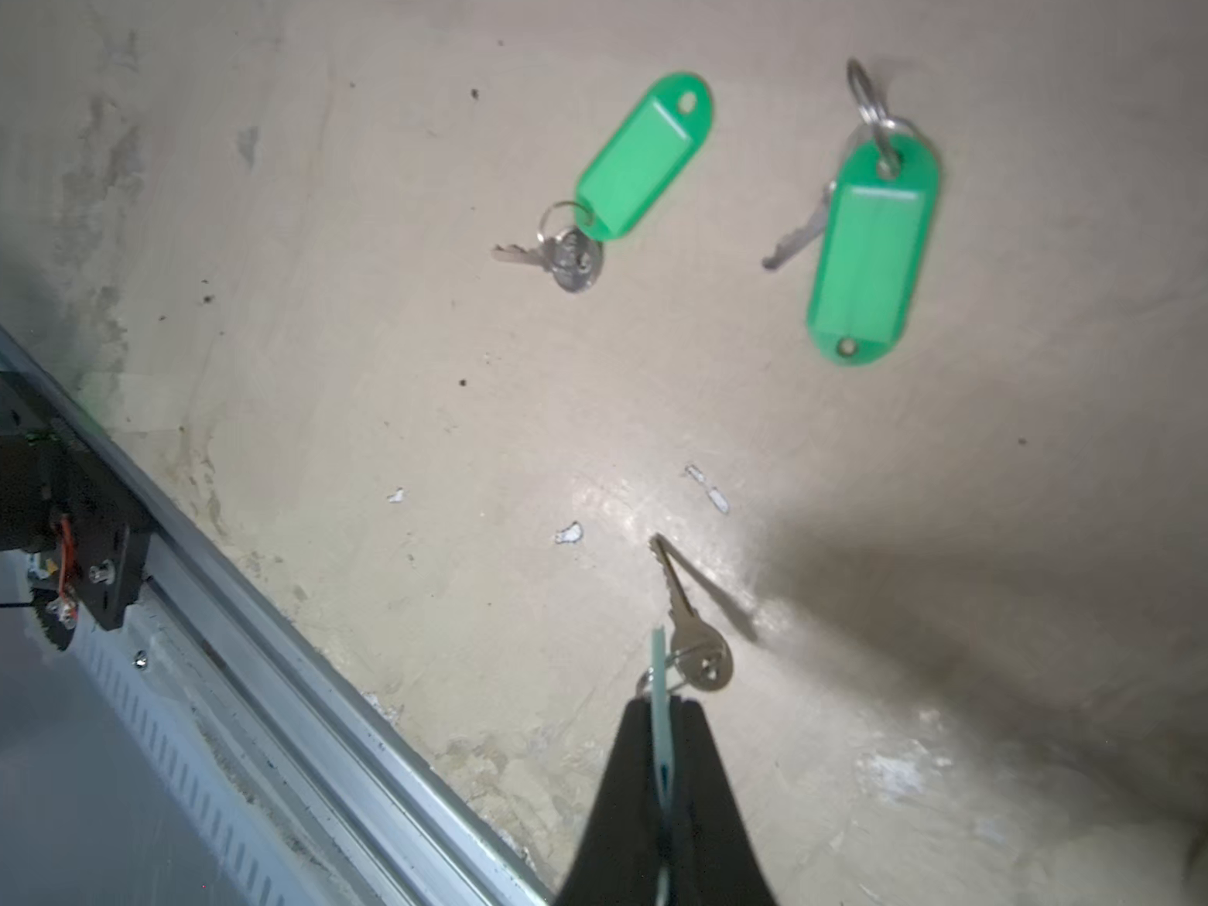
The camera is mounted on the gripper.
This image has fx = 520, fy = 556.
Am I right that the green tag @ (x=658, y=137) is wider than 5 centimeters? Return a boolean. False
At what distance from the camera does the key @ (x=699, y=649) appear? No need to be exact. It's roughly 15 centimeters from the lens.
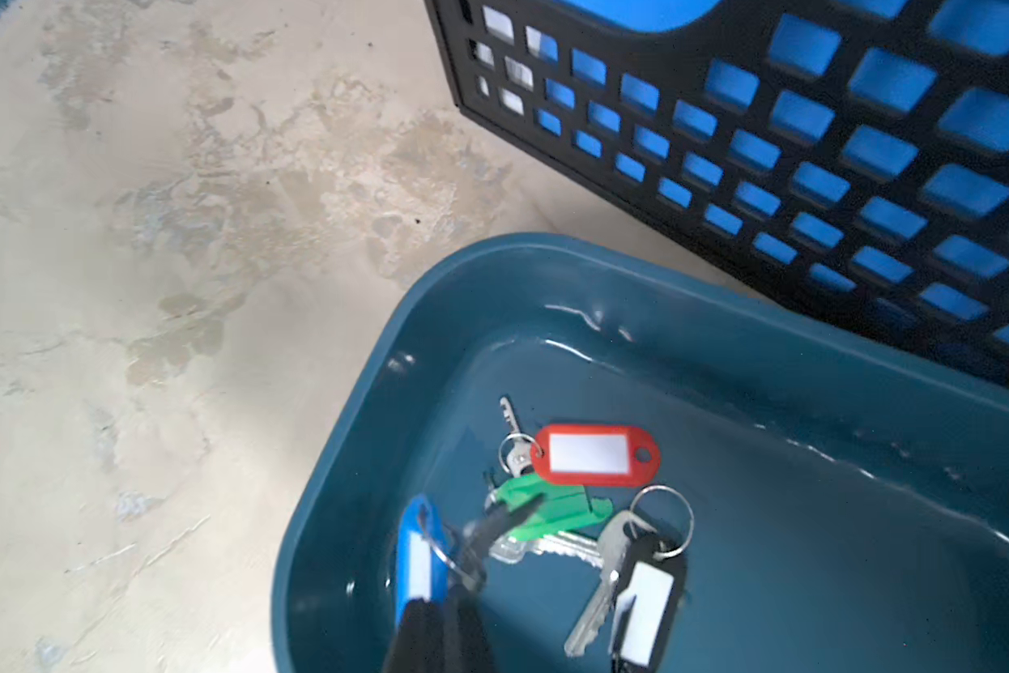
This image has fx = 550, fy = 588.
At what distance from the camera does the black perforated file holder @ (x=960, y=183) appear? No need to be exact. It's roughly 14 centimeters from the lens.
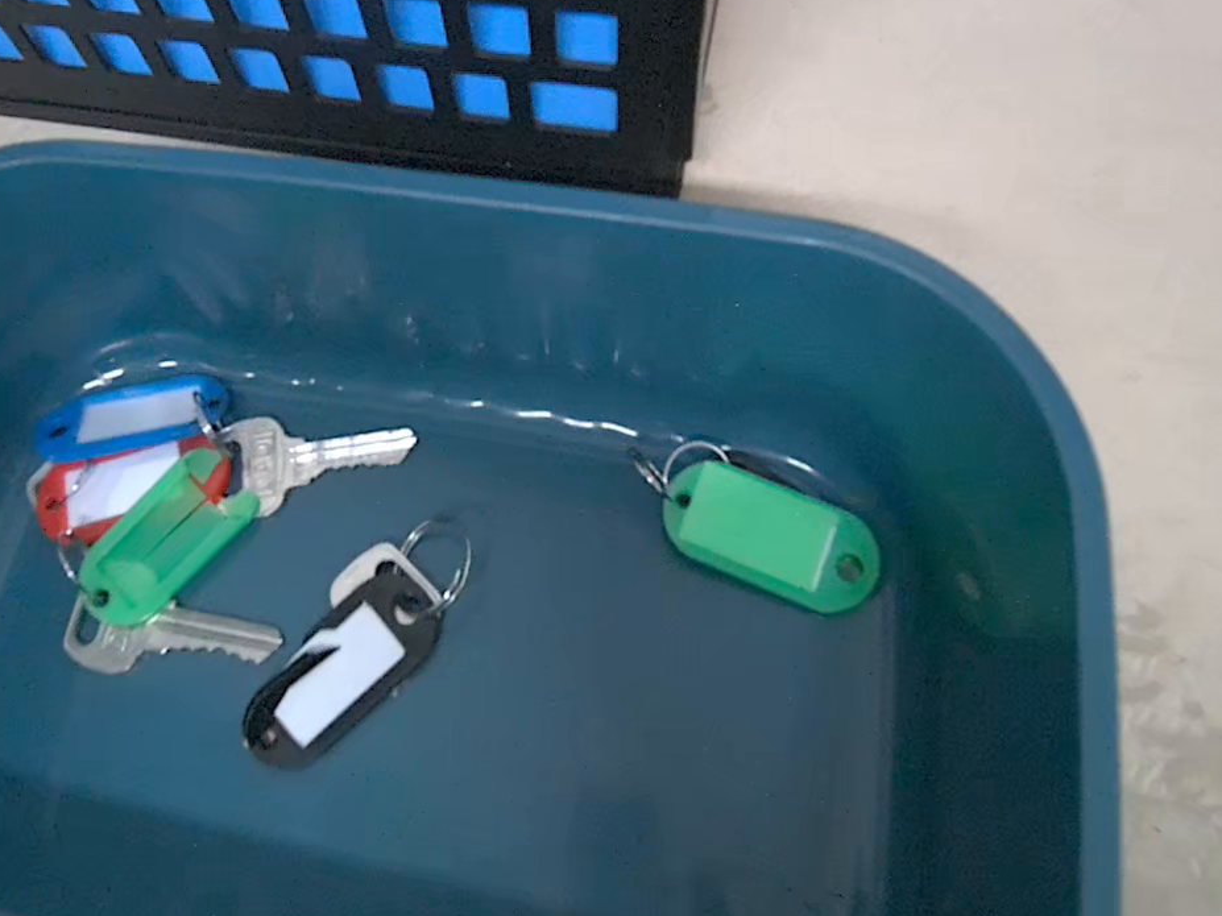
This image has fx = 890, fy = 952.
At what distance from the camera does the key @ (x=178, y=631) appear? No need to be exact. It's roughly 22 centimeters from the lens.
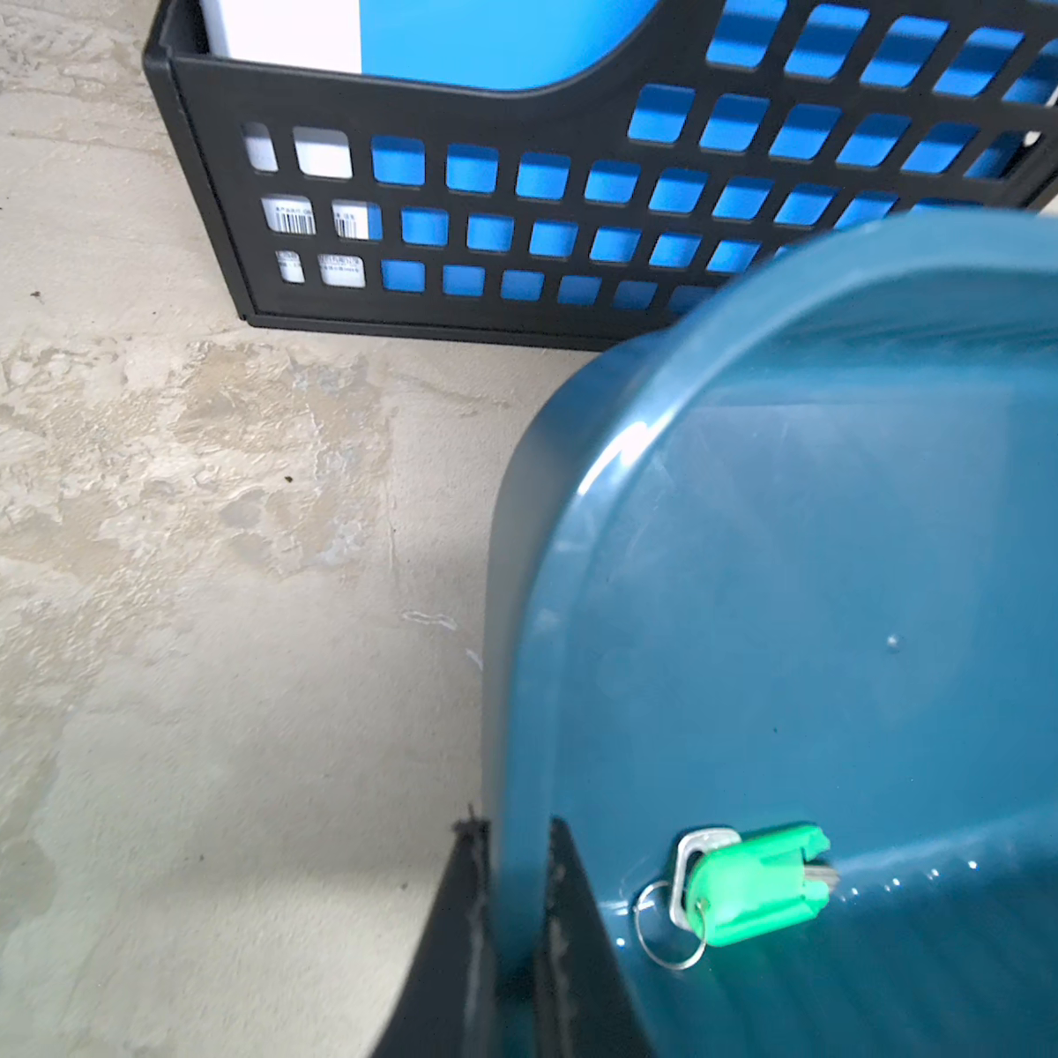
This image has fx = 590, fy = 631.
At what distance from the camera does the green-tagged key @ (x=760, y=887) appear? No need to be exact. It's roughly 15 centimeters from the lens.
